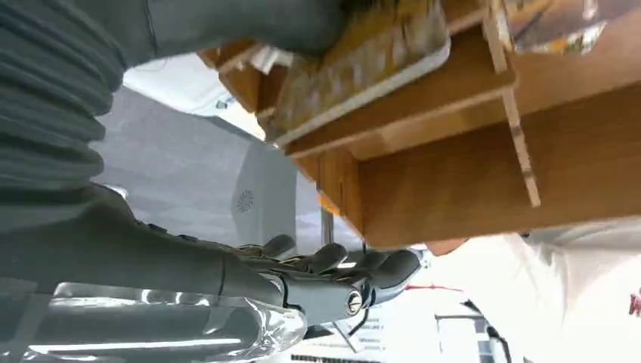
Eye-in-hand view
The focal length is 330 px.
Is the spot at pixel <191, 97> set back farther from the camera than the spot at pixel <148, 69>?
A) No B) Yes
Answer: B
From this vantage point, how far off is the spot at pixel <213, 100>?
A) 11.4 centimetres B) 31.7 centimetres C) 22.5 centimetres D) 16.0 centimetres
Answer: C
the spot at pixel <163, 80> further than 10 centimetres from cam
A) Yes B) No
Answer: A
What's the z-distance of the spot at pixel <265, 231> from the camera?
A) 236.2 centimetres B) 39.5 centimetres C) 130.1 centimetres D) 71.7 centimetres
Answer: C
